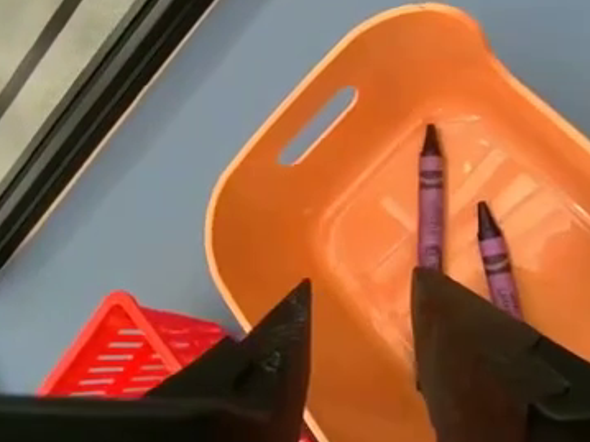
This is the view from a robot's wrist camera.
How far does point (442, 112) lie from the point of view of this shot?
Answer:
18.9 cm
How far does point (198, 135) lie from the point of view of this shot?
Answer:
25.0 cm
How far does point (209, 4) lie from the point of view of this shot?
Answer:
25.0 cm
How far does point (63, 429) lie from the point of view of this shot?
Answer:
3.6 cm
